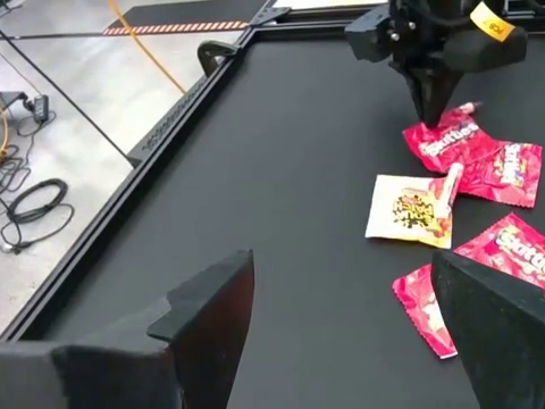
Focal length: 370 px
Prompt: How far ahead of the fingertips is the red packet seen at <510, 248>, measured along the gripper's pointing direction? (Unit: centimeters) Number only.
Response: 18.0

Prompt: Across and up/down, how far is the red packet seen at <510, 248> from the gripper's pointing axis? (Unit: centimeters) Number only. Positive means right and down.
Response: [15.6, 8.0]

